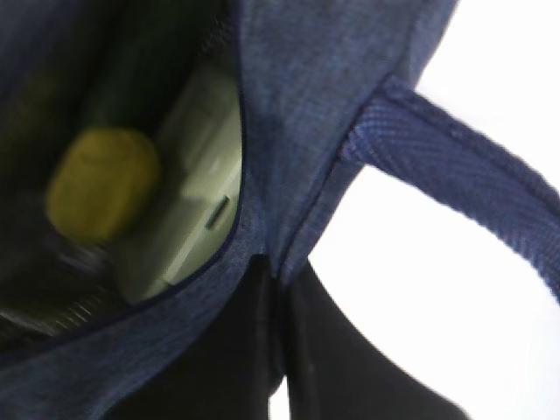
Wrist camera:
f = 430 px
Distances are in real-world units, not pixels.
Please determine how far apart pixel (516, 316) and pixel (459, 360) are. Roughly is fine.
5 centimetres
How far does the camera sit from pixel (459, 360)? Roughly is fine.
33 centimetres
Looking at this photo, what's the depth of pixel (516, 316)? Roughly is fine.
33 centimetres
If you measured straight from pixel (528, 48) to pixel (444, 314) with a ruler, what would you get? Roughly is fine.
21 centimetres
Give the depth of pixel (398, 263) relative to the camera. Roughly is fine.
33 centimetres
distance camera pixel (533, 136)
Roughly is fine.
32 centimetres
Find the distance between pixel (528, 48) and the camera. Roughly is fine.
32 centimetres
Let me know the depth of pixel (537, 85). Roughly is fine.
32 centimetres
